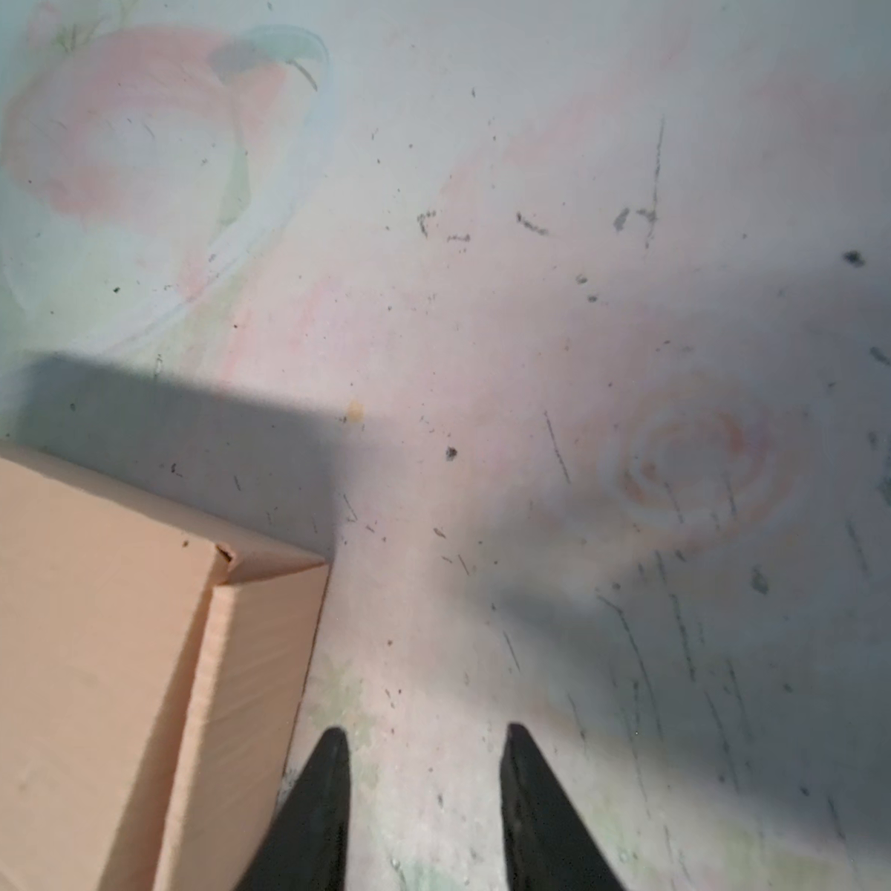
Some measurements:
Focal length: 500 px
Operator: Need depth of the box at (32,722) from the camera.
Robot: 4.7 inches
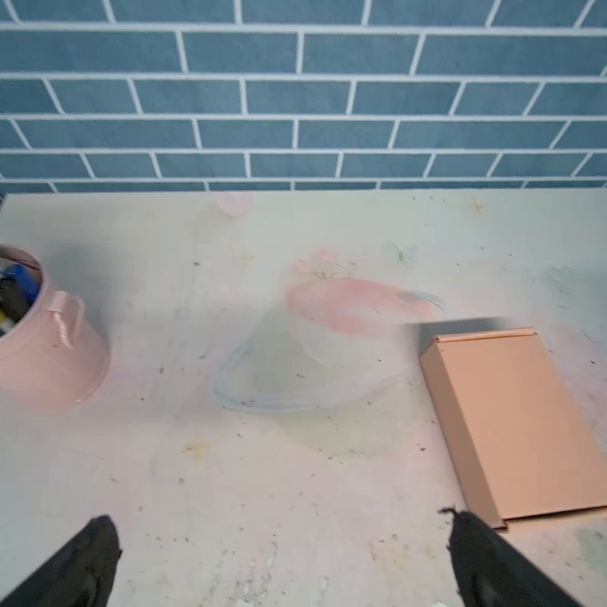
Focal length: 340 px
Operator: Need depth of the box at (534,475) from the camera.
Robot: 10.6 inches
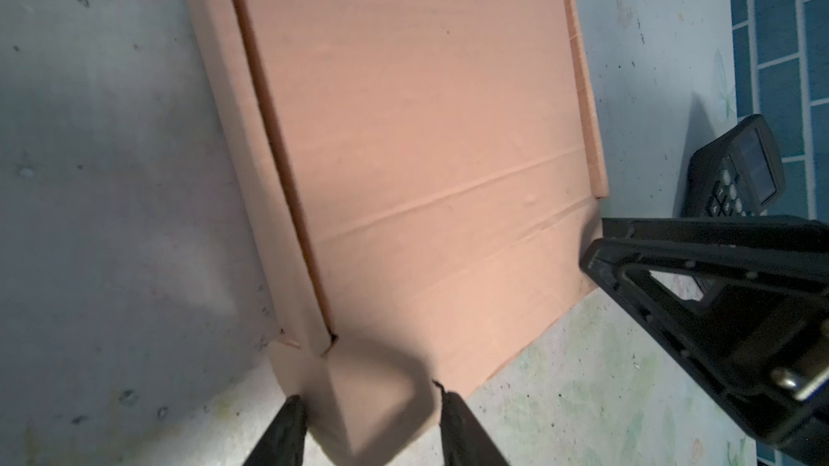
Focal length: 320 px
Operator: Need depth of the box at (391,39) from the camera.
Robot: 3.7 inches
